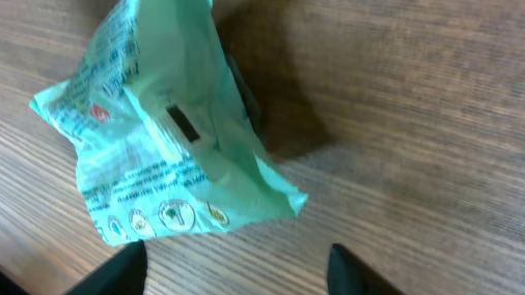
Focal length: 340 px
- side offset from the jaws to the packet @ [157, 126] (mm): left by 19
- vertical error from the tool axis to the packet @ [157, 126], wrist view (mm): up by 38
